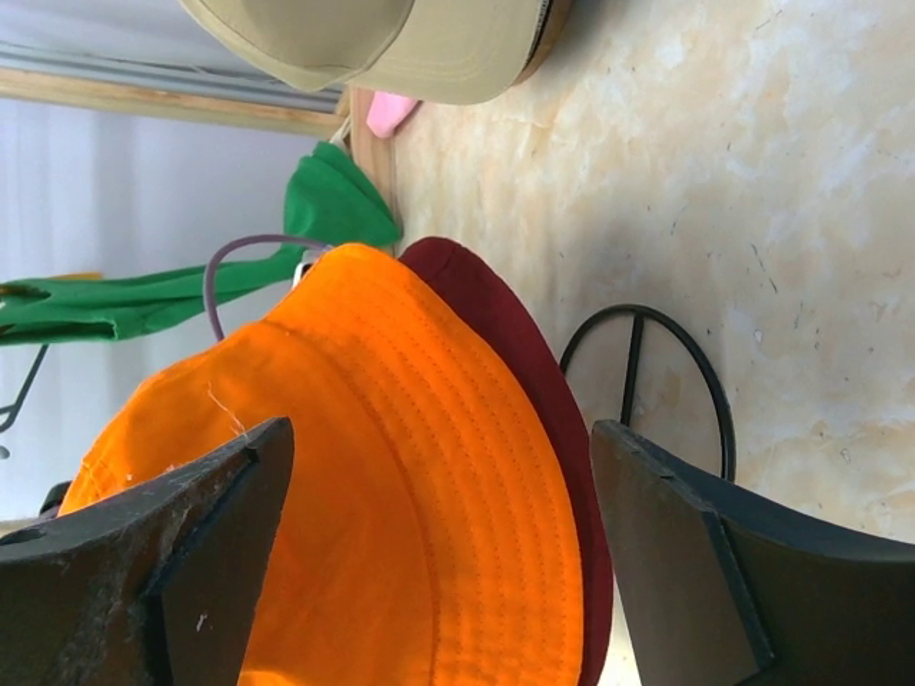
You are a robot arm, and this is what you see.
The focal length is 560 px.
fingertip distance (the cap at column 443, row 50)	26 cm.
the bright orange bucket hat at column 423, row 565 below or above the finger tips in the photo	Below.
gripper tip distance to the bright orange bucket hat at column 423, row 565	6 cm.
